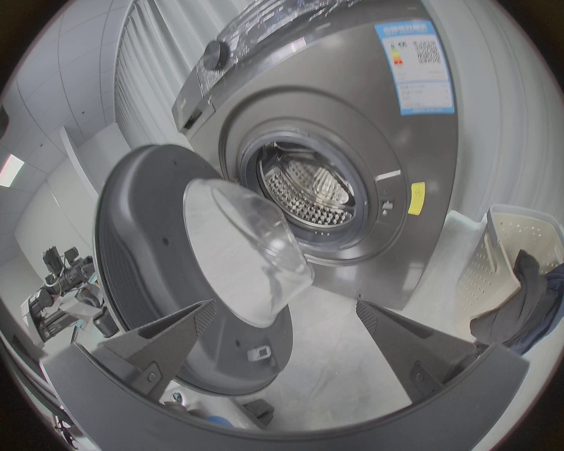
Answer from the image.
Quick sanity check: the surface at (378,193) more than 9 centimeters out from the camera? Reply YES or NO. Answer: YES.
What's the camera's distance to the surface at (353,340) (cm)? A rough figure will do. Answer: 42 centimeters.
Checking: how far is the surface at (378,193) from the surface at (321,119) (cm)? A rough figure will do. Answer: 14 centimeters.
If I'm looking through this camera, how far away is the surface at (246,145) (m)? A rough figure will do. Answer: 0.29 meters.
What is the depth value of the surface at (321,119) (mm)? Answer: 187 millimeters.
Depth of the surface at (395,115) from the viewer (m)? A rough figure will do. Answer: 0.13 meters.
